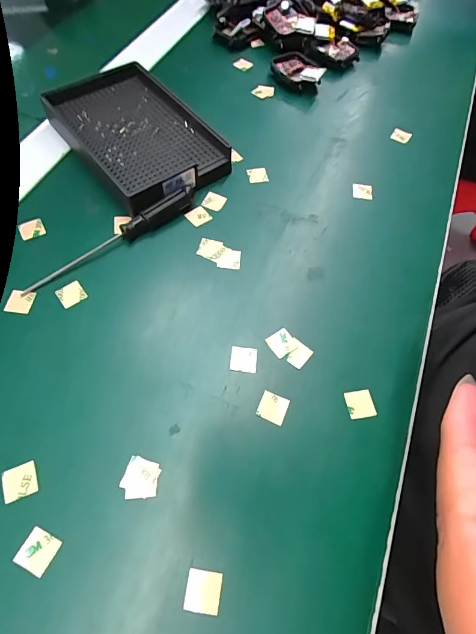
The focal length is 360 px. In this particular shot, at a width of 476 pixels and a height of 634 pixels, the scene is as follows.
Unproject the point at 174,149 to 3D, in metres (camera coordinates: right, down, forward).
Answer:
(-0.049, -0.129, 0.277)

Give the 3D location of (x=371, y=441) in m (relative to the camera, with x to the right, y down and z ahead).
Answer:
(0.073, 0.068, 0.197)

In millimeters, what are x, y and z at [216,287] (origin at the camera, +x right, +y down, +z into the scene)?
(-14, -20, 239)

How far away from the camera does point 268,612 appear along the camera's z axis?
6.34 inches

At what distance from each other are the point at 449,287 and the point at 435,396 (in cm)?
16.7

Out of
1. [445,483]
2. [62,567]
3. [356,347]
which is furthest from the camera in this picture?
[356,347]

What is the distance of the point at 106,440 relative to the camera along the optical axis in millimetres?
190

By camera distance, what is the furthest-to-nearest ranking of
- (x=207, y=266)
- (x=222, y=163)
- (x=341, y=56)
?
(x=341, y=56) → (x=222, y=163) → (x=207, y=266)

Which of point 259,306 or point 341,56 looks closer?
point 259,306

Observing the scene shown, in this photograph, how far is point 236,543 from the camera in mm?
173

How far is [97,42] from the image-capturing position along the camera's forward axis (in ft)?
3.564

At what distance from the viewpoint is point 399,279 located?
0.826 feet

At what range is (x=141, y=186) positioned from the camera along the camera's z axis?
0.259m

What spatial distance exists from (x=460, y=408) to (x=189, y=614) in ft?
0.471

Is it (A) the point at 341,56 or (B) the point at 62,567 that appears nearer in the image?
(B) the point at 62,567

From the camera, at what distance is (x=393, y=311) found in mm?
239

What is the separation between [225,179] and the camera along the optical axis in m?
0.282

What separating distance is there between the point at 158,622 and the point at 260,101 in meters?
0.383

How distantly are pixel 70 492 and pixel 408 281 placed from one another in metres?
0.241

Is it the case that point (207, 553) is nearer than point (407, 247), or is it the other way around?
point (207, 553)

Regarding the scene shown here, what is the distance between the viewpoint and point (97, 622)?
0.154 m

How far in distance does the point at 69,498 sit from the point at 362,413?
0.522 ft

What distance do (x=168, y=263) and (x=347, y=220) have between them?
137mm
